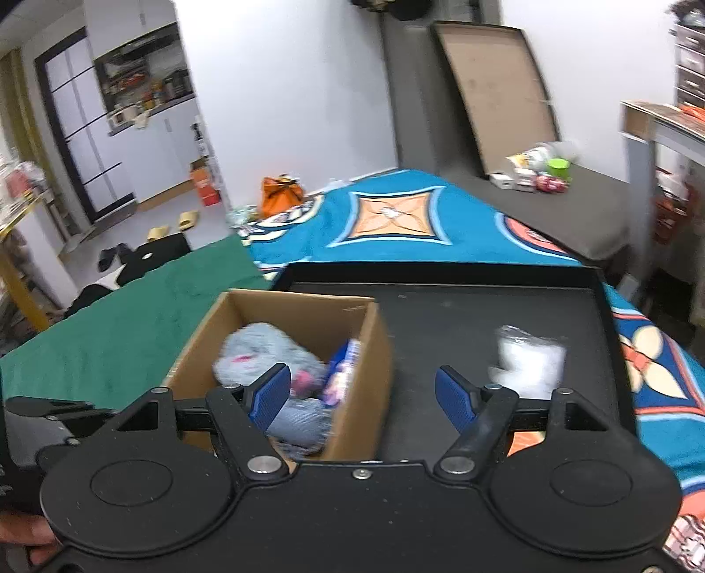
**Tell me how far into the scene the white bag seen at <529, 362> sits, measured from the camera. In m, please. Tell me briefly.**
0.27m, roughly.

**camera to the spot at pixel <536, 50> distance pls
In m, please. Tell me briefly.**
0.68m.

